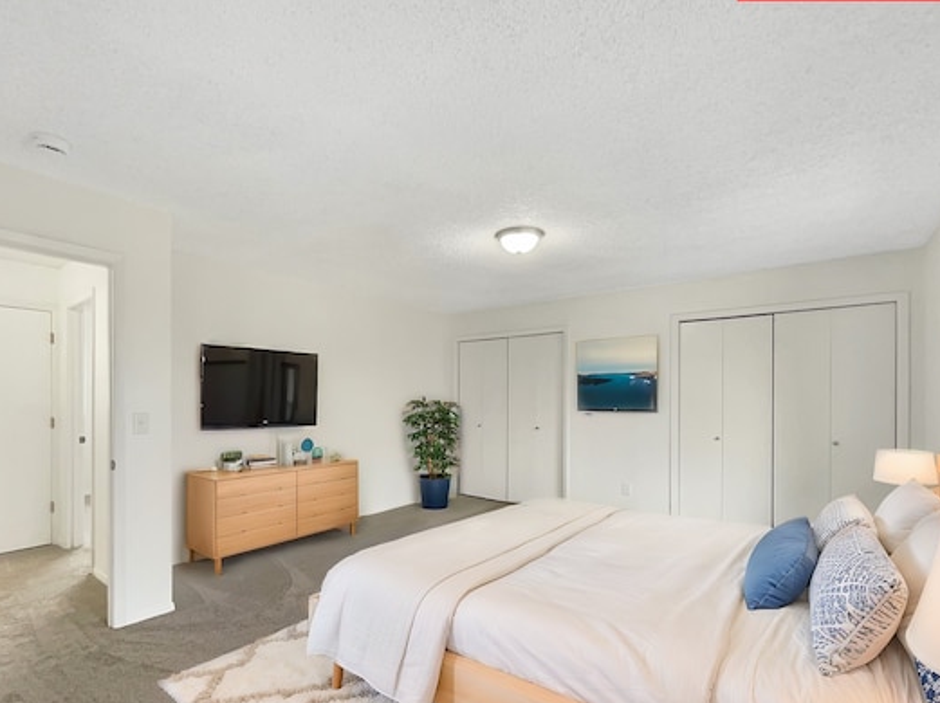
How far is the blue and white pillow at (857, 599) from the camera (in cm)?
129.4
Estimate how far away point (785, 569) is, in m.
1.711
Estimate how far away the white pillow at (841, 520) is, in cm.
197.7
